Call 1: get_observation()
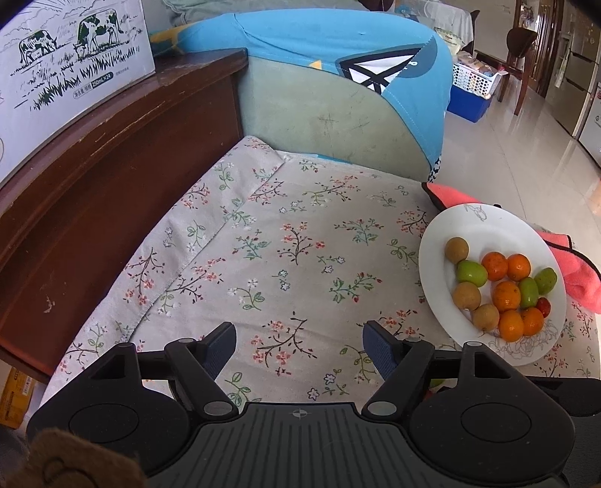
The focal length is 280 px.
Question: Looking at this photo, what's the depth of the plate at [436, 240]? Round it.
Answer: 28 cm

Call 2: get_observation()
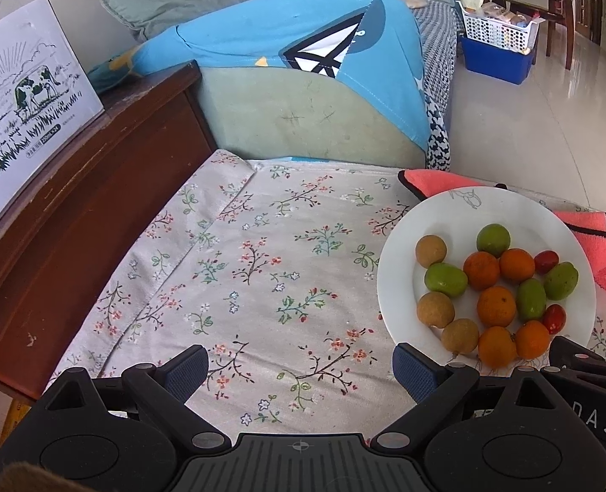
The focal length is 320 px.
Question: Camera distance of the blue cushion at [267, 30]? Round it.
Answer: 31 cm

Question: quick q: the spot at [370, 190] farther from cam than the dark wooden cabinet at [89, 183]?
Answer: yes

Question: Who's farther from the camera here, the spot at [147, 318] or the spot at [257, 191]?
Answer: the spot at [257, 191]

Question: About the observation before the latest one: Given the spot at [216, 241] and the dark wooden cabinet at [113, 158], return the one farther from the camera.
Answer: the spot at [216, 241]

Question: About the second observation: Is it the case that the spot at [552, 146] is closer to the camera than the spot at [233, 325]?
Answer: no

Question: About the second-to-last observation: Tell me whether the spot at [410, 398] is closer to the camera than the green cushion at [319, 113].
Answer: yes

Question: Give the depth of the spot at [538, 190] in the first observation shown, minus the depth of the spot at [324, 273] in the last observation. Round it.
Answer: 63 cm

